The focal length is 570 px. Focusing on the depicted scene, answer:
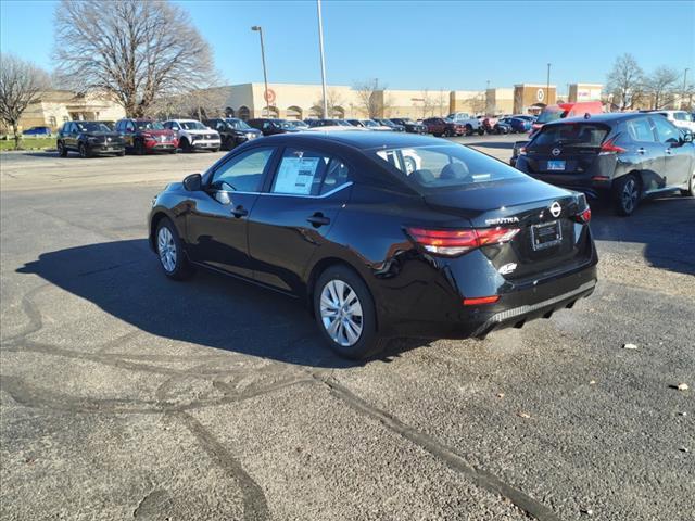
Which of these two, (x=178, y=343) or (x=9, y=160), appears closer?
(x=178, y=343)

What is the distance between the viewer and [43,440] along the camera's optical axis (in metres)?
3.30

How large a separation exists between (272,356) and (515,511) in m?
2.24

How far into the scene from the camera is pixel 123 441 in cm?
325

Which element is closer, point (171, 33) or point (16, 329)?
point (16, 329)

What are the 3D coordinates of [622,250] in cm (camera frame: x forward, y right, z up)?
(718, 344, 13)

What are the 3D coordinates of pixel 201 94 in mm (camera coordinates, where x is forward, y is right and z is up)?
(55781, -14185, 16083)

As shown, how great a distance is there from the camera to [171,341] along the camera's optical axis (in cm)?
470

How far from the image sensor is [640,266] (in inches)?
254

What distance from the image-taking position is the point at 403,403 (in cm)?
355

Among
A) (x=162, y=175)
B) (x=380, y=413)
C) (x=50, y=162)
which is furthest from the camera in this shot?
(x=50, y=162)

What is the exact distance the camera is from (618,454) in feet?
9.62

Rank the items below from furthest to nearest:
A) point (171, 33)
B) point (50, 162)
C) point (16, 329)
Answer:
1. point (171, 33)
2. point (50, 162)
3. point (16, 329)

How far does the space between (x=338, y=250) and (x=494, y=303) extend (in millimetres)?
1144

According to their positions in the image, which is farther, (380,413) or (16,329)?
(16,329)

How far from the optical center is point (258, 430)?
3.30m

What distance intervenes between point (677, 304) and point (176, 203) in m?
4.94

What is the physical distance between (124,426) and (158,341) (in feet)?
4.46

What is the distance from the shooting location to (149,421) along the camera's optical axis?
3.46 metres

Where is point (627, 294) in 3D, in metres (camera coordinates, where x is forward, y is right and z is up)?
(5.49, 2.67, -0.33)

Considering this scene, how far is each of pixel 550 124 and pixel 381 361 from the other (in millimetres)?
6709

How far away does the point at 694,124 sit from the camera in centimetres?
2448

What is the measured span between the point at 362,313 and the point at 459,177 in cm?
126
